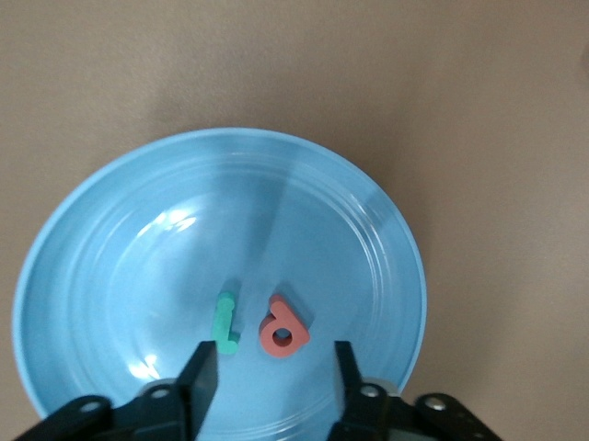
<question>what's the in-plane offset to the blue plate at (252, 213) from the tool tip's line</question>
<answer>left: 1.3 cm, then up: 6.6 cm</answer>
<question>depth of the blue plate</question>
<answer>roughly 18.6 cm</answer>
